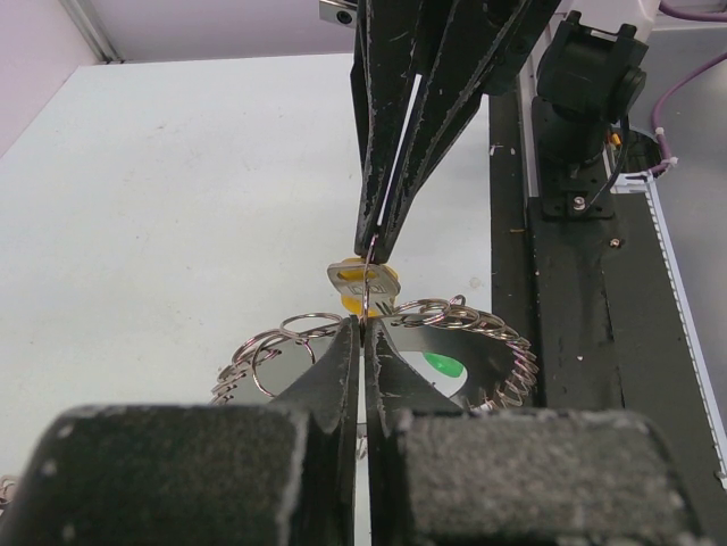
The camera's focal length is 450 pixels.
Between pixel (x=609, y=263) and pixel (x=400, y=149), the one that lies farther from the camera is pixel (x=609, y=263).
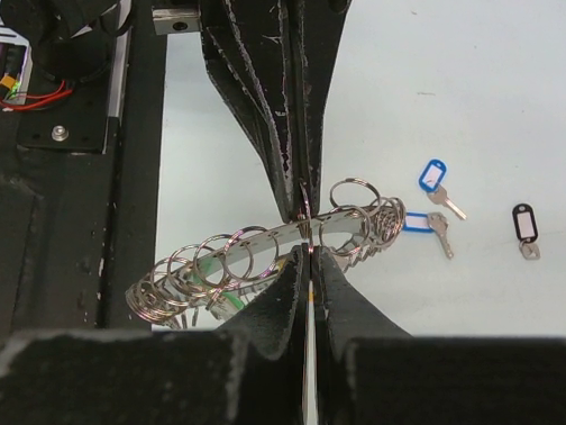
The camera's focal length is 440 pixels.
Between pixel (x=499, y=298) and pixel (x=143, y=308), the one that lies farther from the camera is pixel (x=499, y=298).
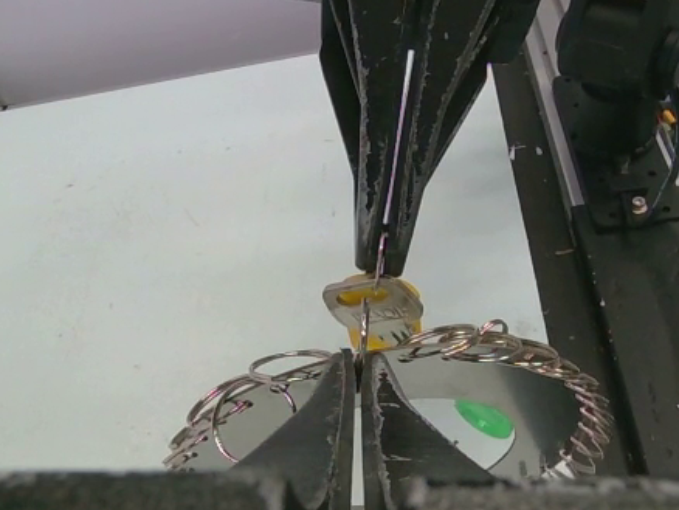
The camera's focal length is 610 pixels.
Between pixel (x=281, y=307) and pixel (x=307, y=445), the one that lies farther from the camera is pixel (x=281, y=307).
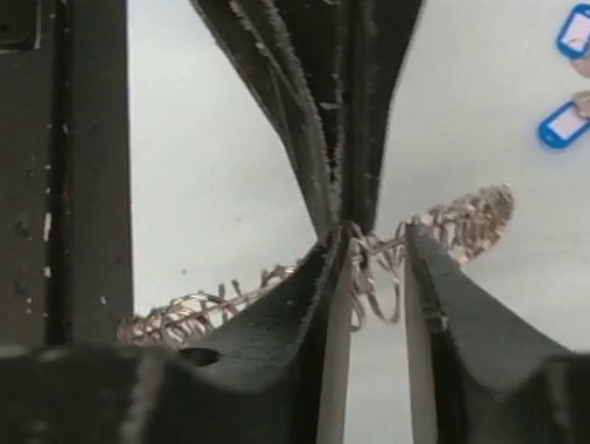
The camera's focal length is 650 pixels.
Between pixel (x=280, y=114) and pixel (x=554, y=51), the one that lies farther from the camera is pixel (x=554, y=51).
